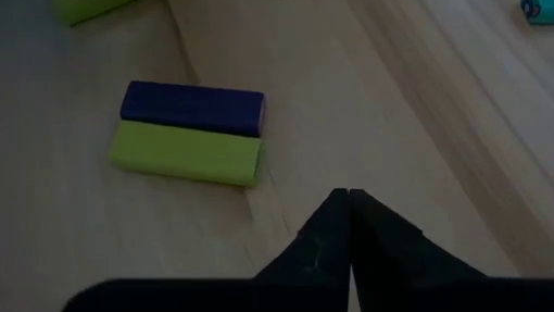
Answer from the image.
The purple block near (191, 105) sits 191mm from the camera.
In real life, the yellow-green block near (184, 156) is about 75mm long.
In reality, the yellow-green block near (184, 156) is 25mm wide.
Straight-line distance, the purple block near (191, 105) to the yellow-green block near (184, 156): 29mm.
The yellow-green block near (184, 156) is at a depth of 179mm.
